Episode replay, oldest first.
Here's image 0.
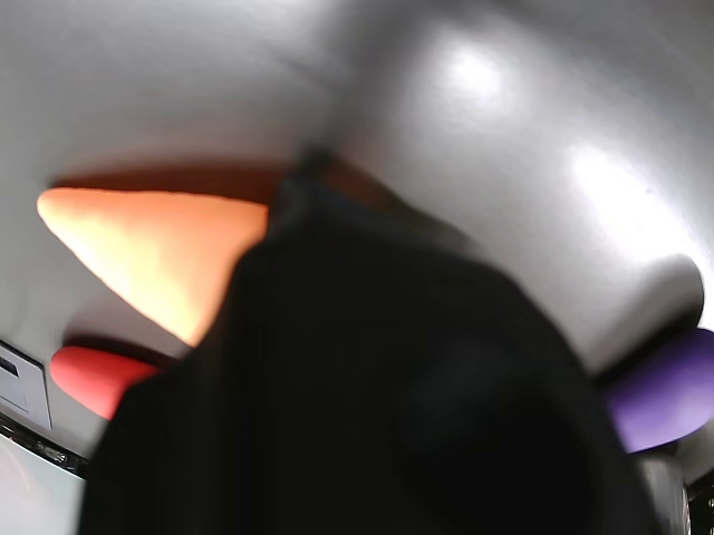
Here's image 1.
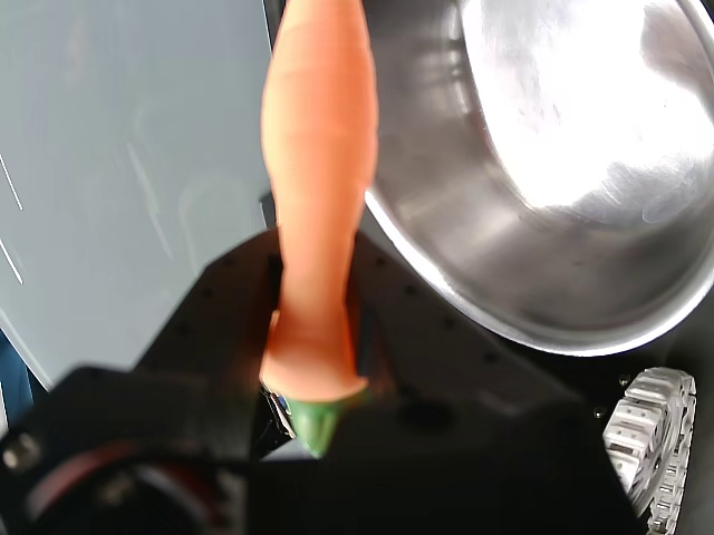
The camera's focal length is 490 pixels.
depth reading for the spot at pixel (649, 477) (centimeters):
22.2
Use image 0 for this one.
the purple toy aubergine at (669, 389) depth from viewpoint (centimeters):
13.9
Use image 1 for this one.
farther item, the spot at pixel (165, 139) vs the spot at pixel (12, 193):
spot at pixel (165, 139)
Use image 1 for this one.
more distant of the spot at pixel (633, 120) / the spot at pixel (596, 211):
spot at pixel (596, 211)
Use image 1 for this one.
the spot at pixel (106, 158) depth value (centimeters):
39.2
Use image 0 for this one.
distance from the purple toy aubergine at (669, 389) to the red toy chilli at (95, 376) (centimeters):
24.1
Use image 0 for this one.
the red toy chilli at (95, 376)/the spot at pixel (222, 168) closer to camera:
spot at pixel (222, 168)
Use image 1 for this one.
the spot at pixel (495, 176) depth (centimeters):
28.6
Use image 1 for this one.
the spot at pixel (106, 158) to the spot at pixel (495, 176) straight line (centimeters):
33.6
